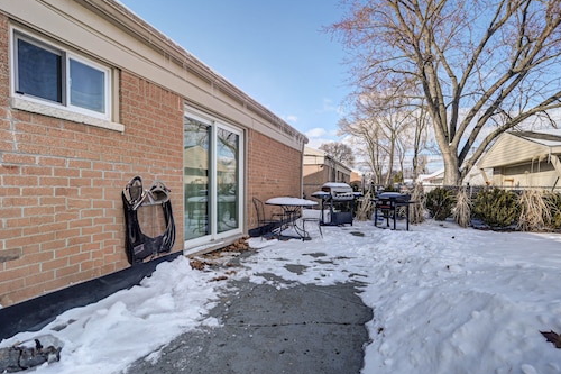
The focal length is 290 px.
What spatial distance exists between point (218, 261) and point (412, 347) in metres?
3.30

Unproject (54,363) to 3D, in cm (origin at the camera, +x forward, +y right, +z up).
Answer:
(196, -158, -123)

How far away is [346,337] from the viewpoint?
2.47 m

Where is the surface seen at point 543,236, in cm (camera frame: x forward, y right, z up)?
(683, 625, -118)

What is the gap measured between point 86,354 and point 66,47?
2.68 m

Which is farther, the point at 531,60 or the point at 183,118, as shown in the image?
the point at 531,60

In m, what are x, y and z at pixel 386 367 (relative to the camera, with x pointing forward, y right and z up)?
(1.96, 0.74, -1.26)

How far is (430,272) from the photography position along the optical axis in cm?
346

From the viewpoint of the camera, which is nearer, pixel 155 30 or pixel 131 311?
pixel 131 311

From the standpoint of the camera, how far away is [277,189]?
8.38 metres

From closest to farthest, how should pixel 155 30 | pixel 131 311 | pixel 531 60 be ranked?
pixel 131 311
pixel 155 30
pixel 531 60

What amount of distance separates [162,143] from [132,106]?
2.07ft

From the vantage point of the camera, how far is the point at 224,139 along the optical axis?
5.80 metres

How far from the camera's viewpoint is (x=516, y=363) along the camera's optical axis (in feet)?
4.88

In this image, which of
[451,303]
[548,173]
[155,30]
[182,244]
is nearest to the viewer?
[451,303]

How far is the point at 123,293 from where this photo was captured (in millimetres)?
3142

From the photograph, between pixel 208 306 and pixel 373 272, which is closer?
pixel 208 306

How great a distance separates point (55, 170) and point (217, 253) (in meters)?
3.05

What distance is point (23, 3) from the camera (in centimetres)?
235

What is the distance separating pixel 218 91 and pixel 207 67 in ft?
1.79

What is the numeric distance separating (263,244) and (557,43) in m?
11.6

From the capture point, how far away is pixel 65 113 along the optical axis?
2.65 m

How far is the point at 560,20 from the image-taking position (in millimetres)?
9094
